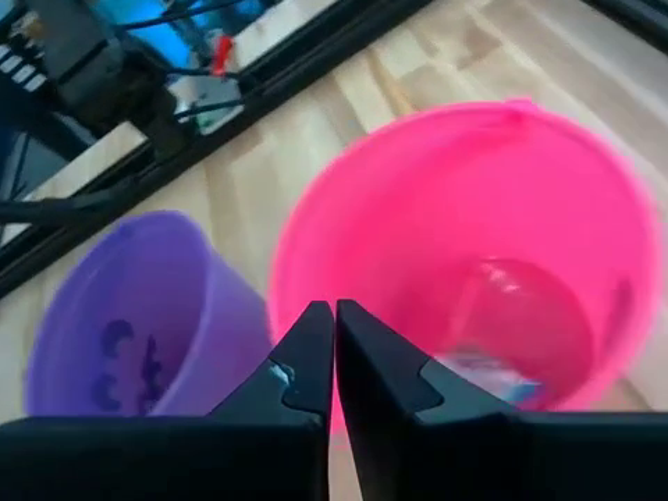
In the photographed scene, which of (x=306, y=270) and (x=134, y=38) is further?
(x=134, y=38)

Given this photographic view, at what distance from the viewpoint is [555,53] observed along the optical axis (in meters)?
0.339

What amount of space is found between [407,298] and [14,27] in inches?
64.35

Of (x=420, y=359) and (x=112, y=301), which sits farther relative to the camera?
(x=112, y=301)

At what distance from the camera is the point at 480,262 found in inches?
11.04

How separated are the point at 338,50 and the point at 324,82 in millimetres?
33

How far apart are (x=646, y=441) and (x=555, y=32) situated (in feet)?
1.263

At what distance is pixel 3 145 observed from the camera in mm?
2966

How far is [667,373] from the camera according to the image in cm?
22.4

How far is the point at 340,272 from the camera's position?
24.6cm

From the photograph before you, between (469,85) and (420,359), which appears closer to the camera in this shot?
(420,359)

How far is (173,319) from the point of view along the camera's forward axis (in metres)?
0.341

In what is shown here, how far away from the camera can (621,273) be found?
179 millimetres

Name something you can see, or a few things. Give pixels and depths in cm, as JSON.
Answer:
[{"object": "blue-and-white bar", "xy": [489, 376], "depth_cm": 24.8}]

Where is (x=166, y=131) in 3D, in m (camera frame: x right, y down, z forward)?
(-0.173, -0.123, 0.452)

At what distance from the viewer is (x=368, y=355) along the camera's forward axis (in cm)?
7.8

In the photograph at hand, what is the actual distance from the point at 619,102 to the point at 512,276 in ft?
0.449

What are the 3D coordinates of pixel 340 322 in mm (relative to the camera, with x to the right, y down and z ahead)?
(1, 15, 92)
